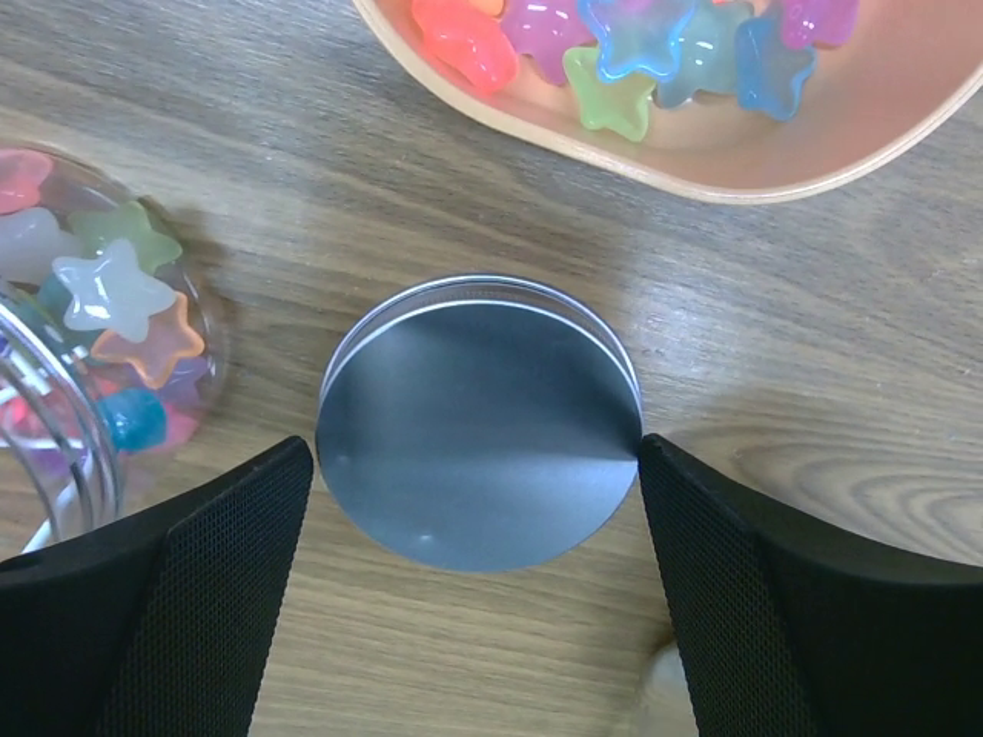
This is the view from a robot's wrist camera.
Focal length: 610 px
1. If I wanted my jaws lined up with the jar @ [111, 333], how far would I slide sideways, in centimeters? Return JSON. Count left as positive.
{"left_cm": 7.4}
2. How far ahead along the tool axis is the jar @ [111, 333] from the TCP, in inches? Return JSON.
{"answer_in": 0.2}
